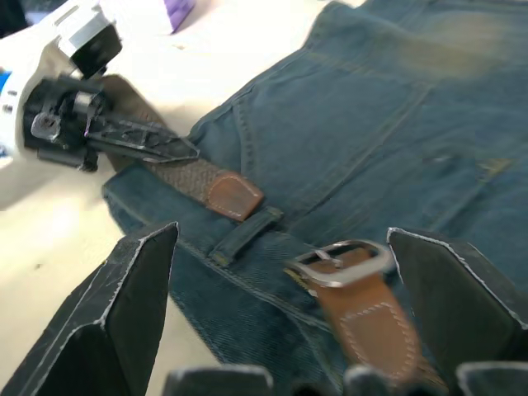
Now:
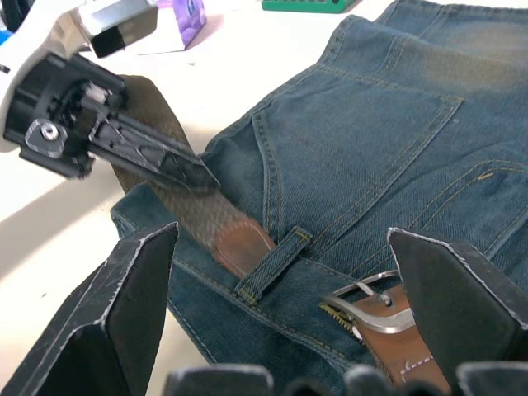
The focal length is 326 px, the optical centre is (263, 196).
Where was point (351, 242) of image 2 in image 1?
[316, 217]
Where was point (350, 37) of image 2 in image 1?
[332, 23]
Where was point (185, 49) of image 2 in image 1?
[174, 32]
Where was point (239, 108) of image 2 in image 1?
[224, 92]
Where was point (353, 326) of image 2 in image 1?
[309, 285]
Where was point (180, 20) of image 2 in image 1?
[168, 3]
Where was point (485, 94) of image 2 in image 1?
[452, 81]
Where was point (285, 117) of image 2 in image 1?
[266, 101]
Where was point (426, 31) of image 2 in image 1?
[405, 19]
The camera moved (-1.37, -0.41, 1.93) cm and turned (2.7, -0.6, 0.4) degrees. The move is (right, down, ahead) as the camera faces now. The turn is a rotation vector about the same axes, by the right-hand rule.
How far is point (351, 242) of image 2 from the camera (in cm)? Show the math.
In image 1: (316, 217)
Lens distortion: small
Without the rotation = (316, 217) rotated by (-2.7, 0.6, -0.4) degrees = (320, 232)
Parallax in x = 320 - 351 = -31 px
Pixels from centre = 320 - 263 = 57 px
Depth = (focal length × move right - pixels from centre × move ahead) / parallax = (326 × (-1.37) - 57 × 1.93) / (-31) = (-446.62 - 110.01) / (-31) = -556.63 / (-31) = 18.0 cm
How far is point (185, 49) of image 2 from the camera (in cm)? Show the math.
In image 1: (174, 32)
Lens distortion: small
Without the rotation = (174, 32) rotated by (-2.7, 0.6, -0.4) degrees = (179, 52)
Parallax in x = 179 - 185 = -6 px, too small to triangulate
Depth by eye ≈ 44.9 cm
